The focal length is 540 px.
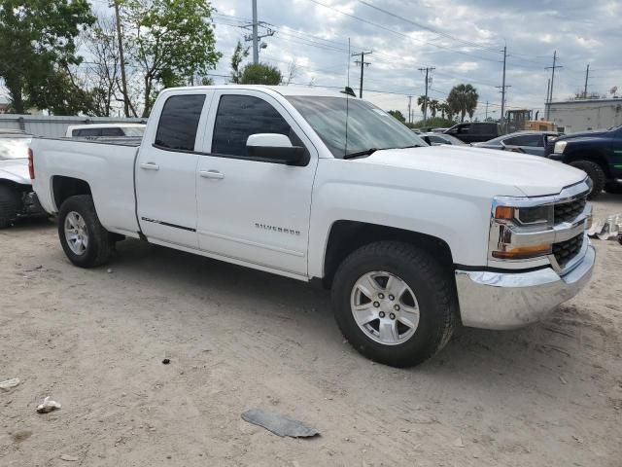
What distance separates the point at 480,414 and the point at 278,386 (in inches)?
49.5

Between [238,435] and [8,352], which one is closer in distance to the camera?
[238,435]

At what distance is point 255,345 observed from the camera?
4105 mm

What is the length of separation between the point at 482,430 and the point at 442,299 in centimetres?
79

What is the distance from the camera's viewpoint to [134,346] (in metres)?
4.04

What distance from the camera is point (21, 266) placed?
625 cm

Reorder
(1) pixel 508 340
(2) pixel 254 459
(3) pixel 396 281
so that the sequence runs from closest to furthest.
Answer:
(2) pixel 254 459 < (3) pixel 396 281 < (1) pixel 508 340

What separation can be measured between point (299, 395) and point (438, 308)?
1.03 m

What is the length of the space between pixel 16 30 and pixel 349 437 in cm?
2612

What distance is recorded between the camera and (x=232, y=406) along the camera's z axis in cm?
326

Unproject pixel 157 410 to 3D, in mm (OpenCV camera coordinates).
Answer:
(-906, 1044, 3203)

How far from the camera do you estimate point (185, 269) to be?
6.07 metres

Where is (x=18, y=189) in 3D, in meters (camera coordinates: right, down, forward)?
(-4.54, -0.69, 8.41)

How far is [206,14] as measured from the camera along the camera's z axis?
2492 centimetres

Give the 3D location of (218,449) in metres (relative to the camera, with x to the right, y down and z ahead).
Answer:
(-0.49, 1.13, 2.85)

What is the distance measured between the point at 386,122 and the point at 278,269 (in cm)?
170

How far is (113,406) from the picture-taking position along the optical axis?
323 centimetres

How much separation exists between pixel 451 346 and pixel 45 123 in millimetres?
21872

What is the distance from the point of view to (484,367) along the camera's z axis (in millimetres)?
3822

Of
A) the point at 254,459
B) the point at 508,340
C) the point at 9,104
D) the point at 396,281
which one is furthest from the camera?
the point at 9,104

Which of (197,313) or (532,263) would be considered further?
(197,313)

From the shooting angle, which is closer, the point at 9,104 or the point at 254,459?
the point at 254,459

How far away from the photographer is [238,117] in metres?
4.54
